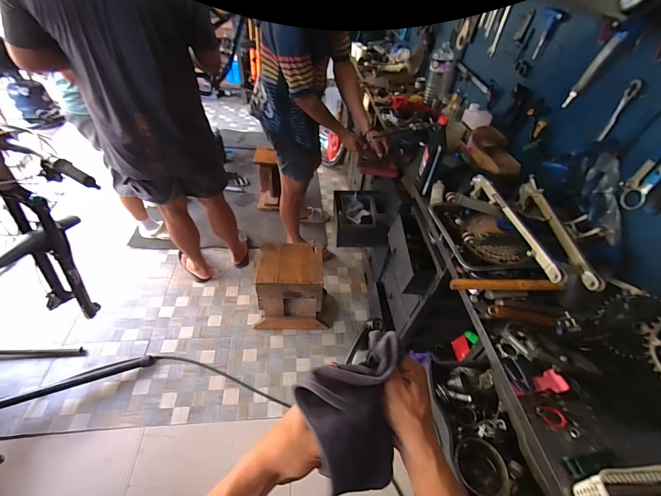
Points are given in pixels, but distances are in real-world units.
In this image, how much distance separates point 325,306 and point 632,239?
135.8 cm

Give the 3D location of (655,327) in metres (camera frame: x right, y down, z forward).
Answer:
(0.549, 0.135, 0.531)

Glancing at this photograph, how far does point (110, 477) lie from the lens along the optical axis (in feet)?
3.932

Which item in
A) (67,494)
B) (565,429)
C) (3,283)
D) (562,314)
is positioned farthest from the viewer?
(3,283)

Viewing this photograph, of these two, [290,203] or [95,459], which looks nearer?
[95,459]

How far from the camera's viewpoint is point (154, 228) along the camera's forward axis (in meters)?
2.009

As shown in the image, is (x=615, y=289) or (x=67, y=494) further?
(x=67, y=494)

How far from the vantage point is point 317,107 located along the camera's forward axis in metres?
1.315

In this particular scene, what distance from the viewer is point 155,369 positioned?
147.4 cm

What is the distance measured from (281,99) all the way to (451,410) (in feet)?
4.033

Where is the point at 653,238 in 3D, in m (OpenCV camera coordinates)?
(0.777, -0.024, 0.756)

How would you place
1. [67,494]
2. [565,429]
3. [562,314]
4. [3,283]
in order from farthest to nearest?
1. [3,283]
2. [67,494]
3. [562,314]
4. [565,429]

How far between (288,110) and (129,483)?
1580 mm

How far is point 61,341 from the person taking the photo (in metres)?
1.558

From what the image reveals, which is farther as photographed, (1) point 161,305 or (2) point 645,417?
(1) point 161,305

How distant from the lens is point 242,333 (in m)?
1.638

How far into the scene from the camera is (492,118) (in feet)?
4.321

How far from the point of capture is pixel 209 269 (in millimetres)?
1882

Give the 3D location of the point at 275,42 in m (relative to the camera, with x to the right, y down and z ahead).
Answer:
(-0.188, -0.709, 1.083)

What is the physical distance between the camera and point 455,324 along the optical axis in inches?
53.46

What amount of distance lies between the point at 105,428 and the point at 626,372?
1.741 m

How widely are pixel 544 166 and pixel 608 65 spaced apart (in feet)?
1.381

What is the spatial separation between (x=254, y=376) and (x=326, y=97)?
2.177m
